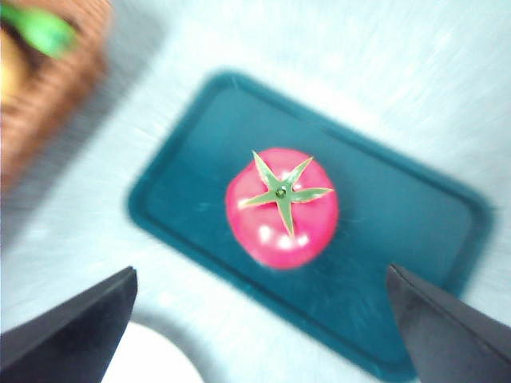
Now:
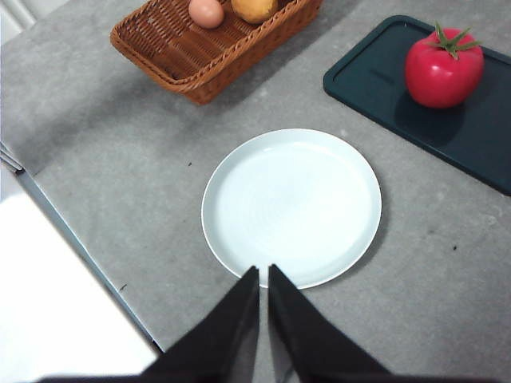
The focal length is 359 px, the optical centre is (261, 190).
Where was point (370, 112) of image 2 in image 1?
[197, 264]
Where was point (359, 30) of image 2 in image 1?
[171, 97]
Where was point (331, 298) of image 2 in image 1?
out of view
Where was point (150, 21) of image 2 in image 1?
out of view
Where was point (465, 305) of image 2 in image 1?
out of view
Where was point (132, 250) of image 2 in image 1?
out of view
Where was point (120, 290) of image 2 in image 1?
out of view
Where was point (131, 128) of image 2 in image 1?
out of view
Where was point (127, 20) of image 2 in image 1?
out of view
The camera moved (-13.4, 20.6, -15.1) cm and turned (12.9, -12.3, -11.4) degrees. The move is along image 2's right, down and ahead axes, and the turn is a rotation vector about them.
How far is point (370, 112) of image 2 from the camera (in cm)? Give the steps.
Same point in image 1: (197, 264)
Lens distortion: small
With the camera's turn undone = (197, 264) rotated by (-12.9, 12.3, 11.4) degrees = (250, 344)
Parallax in y = 344 - 112 = 232 px
Pixels from centre = 344 - 190 = 154 px
Depth = (focal length · move down - pixels from centre · move ahead) / parallax = (359 · 20.6 - 154 · (-15.1)) / 232 = (7395.4 - (-2325.4)) / 232 = 9720.8 / 232 = 41.9 cm
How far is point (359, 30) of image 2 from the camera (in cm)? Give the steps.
Same point in image 1: (171, 97)
Lens distortion: small
With the camera's turn undone = (171, 97) rotated by (-12.9, 12.3, 11.4) degrees = (262, 173)
Parallax in y = 173 - 30 = 143 px
Pixels from centre = 173 - 190 = -17 px
Depth = (focal length · move down - pixels from centre · move ahead) / parallax = (359 · 20.6 - (-17) · (-15.1)) / 143 = (7395.4 - 256.7) / 143 = 7138.7 / 143 = 49.9 cm
